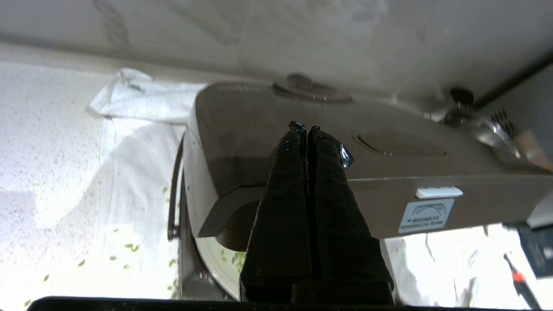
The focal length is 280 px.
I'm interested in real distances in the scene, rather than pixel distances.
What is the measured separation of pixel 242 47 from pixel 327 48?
0.583ft

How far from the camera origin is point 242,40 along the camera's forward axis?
510mm

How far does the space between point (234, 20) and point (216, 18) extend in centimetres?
3.1

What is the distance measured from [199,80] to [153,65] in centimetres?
8.9

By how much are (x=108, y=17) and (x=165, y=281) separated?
407mm

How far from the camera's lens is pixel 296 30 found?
515 millimetres

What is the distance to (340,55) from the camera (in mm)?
600

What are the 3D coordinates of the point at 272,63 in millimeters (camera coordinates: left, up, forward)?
(16, 201, 580)

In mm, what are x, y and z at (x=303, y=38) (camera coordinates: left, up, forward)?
(-46, 236, 538)

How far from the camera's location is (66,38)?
0.43 meters

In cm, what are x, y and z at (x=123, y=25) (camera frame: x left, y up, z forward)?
(24.7, 21.2, 43.2)

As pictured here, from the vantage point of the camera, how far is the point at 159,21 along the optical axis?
0.44 metres

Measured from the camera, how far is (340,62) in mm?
623

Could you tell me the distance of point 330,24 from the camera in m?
0.52

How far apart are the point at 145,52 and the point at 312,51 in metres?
0.32

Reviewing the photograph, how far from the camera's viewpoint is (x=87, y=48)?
1.486ft

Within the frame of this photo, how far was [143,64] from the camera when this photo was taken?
0.51 metres

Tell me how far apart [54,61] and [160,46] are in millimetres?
175
